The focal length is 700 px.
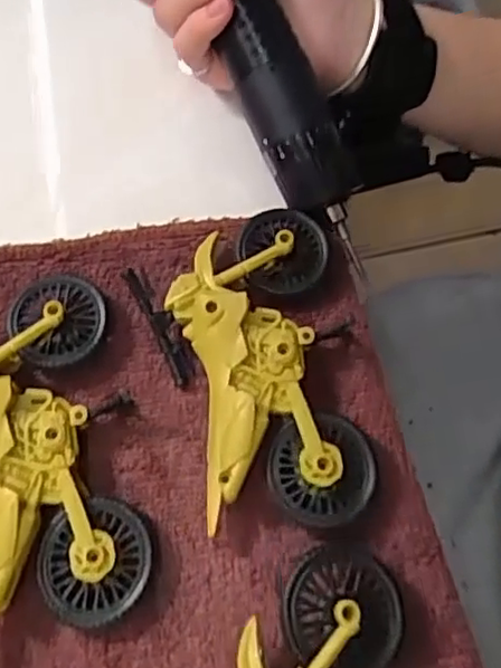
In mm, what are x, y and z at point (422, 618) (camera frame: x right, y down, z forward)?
(55, 90, 248)

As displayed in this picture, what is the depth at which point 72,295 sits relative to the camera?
27.1 centimetres

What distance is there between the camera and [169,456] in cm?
26.4

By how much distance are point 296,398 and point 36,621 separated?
112 millimetres

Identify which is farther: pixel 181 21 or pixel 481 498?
pixel 481 498

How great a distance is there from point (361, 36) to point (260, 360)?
16.1 cm

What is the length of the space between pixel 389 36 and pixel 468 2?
770 millimetres

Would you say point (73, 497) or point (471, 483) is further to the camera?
point (471, 483)

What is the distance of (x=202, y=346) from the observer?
0.262 meters

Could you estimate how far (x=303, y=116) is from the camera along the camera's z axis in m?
0.275

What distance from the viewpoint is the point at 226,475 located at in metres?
0.246

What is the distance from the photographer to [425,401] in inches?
16.66

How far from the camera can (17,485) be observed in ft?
0.794

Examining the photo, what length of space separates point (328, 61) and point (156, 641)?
0.241 metres

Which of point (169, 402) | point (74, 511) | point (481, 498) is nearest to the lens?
point (74, 511)

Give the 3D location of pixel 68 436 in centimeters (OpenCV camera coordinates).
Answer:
(-6.3, 3.4, 24.8)

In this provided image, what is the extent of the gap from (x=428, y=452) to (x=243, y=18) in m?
0.266

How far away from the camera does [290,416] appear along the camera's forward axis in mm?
258

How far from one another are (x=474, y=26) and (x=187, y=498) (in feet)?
0.925

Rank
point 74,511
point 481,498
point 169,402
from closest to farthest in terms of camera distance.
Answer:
point 74,511
point 169,402
point 481,498

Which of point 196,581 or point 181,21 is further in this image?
point 181,21

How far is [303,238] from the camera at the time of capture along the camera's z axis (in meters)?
0.283

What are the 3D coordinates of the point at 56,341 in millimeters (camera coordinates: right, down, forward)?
(-75, 2, 268)
